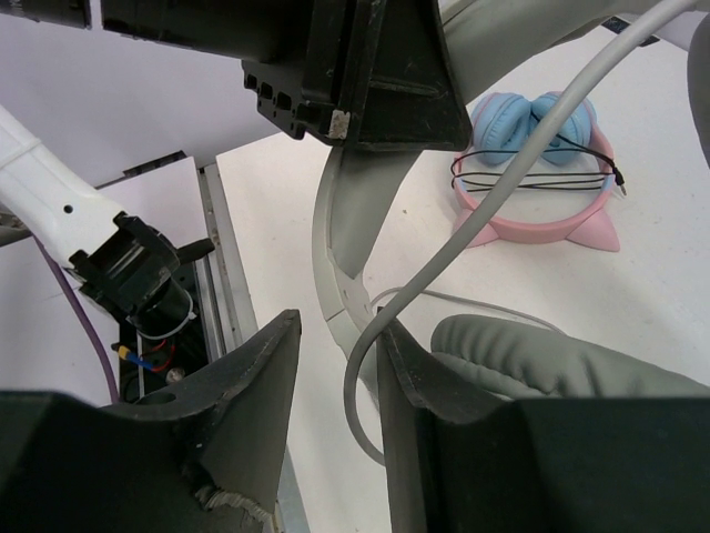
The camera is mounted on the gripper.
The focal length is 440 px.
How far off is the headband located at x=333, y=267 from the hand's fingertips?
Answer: About 30 millimeters straight-line.
